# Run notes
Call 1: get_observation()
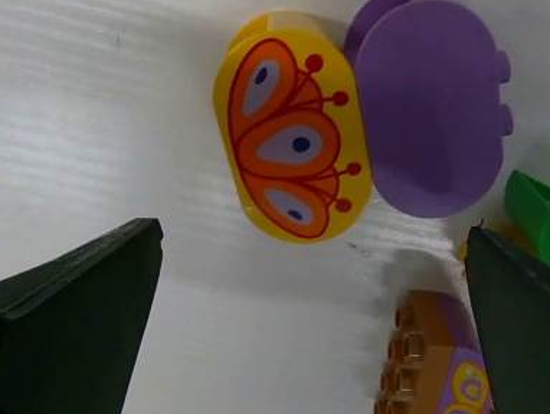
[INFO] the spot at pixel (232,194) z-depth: 20cm
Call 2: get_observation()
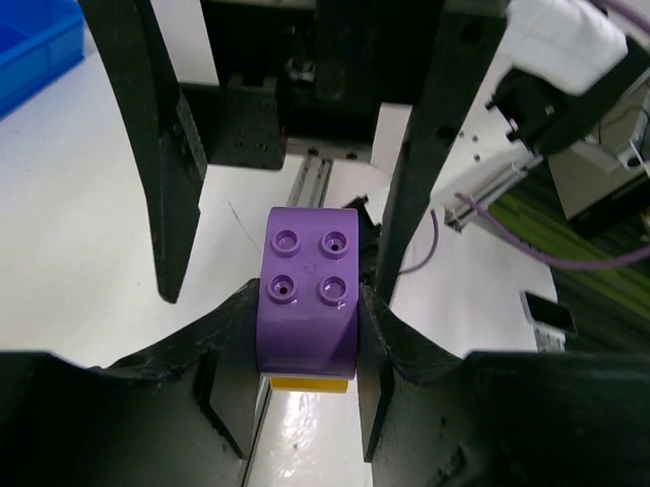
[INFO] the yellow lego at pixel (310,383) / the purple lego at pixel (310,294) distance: 4cm
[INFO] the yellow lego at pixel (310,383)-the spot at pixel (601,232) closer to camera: the yellow lego at pixel (310,383)
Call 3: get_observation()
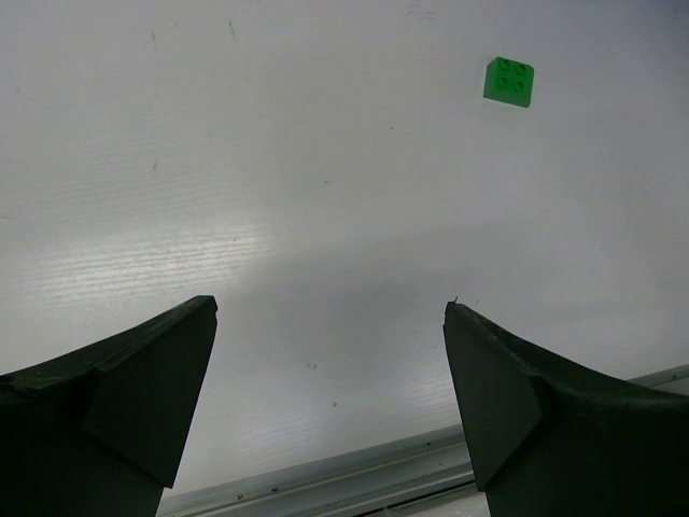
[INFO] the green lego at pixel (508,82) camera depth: 38cm
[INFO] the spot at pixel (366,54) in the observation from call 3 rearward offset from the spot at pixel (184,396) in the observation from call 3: 25cm
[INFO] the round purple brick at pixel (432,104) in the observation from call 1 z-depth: 15cm
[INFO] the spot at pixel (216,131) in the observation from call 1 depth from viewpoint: 19cm
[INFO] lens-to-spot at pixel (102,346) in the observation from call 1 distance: 12cm
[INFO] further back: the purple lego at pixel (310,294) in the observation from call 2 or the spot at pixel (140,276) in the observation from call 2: the spot at pixel (140,276) in the observation from call 2
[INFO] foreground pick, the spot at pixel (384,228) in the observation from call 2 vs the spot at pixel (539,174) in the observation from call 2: the spot at pixel (384,228) in the observation from call 2
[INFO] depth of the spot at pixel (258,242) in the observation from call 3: 36cm
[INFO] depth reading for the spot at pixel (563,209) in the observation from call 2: 327cm
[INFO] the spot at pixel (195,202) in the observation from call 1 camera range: 20cm
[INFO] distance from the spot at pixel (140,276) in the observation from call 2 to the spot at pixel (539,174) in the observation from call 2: 366cm
